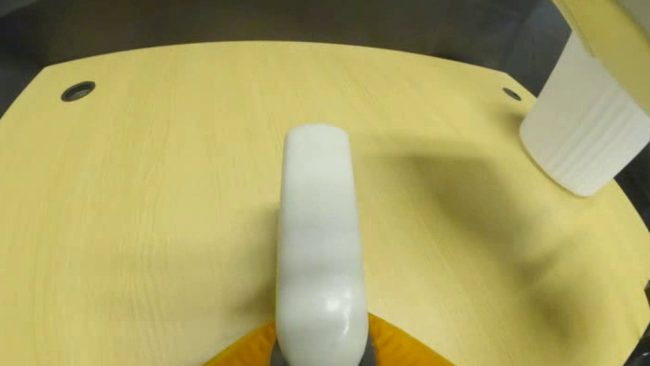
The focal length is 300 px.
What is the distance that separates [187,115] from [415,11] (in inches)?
21.63

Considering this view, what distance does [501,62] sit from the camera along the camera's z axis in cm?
77.6

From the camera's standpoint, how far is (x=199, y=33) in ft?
1.46

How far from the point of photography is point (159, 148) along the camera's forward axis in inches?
11.21

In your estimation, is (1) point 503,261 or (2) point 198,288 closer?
(2) point 198,288

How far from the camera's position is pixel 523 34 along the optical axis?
680 millimetres

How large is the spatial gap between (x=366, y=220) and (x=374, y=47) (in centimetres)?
53.3

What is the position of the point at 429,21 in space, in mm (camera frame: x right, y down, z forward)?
(248, -433, 583)

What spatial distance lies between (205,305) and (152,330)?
0.157ft

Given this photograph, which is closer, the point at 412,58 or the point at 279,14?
the point at 279,14

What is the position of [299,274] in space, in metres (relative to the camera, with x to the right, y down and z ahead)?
(-0.010, 0.043, 0.118)

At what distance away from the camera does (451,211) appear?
0.31 metres

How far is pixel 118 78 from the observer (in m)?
0.36

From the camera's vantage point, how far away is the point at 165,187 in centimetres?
25.3

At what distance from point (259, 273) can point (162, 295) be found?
79 millimetres

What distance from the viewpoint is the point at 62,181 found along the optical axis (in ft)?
0.73

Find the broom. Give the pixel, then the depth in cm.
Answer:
[319, 235], 12.7 cm
